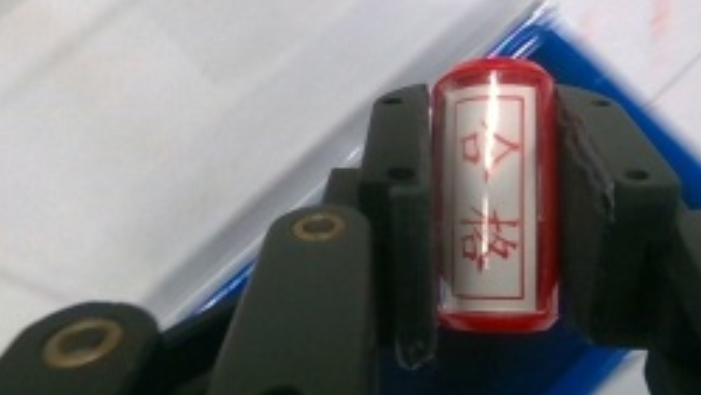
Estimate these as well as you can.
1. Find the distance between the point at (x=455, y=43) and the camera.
18.2 cm.
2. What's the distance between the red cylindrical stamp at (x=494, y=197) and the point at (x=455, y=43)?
9.9 cm.
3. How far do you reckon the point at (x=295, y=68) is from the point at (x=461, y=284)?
11.1 cm.
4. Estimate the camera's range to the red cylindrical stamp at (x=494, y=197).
9.5 cm.
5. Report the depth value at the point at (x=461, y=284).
9.7 cm.
